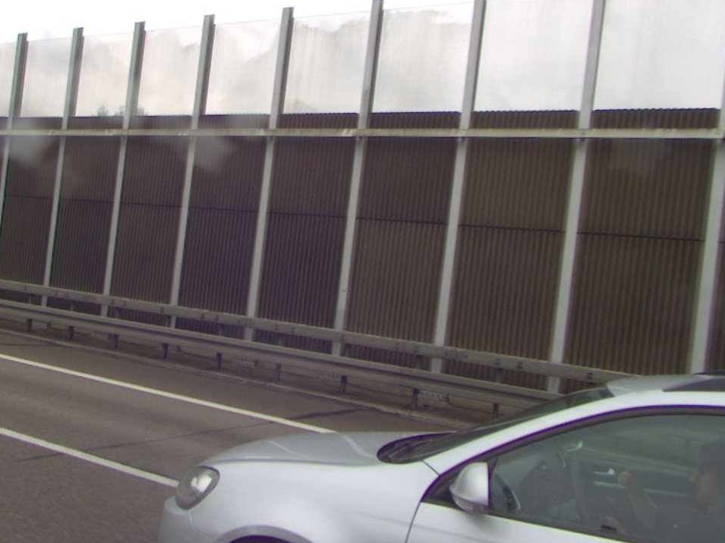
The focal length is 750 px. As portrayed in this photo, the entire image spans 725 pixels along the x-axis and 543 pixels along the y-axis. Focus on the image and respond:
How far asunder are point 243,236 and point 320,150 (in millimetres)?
2364

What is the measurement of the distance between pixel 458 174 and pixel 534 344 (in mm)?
3207

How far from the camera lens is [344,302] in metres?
14.7

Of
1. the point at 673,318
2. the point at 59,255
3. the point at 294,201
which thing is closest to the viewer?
the point at 673,318

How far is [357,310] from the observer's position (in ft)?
47.7

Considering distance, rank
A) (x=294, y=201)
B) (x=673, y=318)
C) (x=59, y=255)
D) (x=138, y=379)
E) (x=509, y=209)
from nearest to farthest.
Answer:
(x=138, y=379) → (x=673, y=318) → (x=509, y=209) → (x=294, y=201) → (x=59, y=255)

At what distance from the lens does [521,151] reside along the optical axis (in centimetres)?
1363

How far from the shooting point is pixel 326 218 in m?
15.0

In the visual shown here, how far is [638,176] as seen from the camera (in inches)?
511

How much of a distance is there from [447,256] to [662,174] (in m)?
3.60

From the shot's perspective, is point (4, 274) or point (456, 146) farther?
point (4, 274)

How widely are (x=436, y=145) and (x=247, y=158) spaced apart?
403 centimetres

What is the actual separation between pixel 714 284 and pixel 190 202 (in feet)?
32.8

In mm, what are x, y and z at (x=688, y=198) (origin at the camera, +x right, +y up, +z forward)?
(4983, 1089, 12676)

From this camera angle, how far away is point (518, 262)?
44.4 feet

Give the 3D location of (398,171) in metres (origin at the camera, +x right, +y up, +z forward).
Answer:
(0.64, 1.81, 14.47)

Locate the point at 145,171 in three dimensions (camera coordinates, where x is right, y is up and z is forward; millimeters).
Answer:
(-4981, 2222, 16706)

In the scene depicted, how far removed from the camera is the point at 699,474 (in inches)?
139

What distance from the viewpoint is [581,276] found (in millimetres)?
13131

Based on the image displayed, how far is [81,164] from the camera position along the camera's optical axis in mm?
17424

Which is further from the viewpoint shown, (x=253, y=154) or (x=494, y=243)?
(x=253, y=154)

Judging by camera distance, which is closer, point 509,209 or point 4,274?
point 509,209

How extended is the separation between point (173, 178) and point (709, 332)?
34.7 ft
